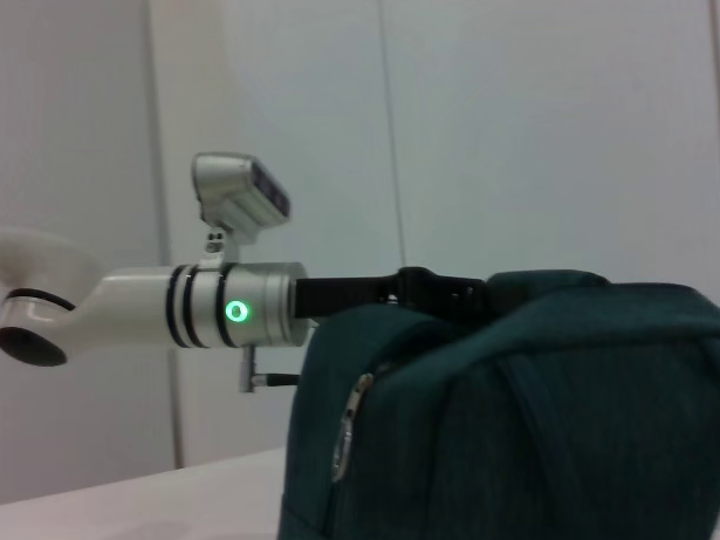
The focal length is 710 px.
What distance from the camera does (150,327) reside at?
0.475 meters

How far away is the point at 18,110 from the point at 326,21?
732mm

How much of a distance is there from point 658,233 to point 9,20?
1.228 meters

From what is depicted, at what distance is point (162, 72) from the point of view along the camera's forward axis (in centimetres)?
136.1

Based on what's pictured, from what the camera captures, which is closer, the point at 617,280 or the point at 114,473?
the point at 617,280

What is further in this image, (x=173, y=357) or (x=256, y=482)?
(x=173, y=357)

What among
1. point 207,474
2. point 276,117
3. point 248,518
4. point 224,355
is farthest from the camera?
point 224,355

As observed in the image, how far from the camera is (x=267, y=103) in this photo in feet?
3.326

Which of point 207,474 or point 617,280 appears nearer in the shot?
point 617,280

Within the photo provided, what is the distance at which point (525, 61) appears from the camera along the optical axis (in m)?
0.641

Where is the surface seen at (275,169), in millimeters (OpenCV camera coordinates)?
(-120, -143, 1009)

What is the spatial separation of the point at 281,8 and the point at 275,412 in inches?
23.08

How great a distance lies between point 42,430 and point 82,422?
2.72 inches

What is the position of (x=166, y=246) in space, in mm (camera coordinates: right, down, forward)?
(-387, -47, 1426)

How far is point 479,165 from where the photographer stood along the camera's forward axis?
2.277ft

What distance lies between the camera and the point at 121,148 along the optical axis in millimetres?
1398

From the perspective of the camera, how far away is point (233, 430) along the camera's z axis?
1.238 meters

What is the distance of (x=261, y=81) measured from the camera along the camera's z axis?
3.346ft

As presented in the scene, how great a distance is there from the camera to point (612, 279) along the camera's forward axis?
590mm

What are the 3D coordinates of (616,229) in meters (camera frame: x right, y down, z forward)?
(0.210, -0.034, 0.582)

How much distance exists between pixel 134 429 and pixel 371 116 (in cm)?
89.4

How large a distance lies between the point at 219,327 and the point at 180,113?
0.916 meters

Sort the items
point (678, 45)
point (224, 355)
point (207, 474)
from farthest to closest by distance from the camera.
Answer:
1. point (224, 355)
2. point (207, 474)
3. point (678, 45)
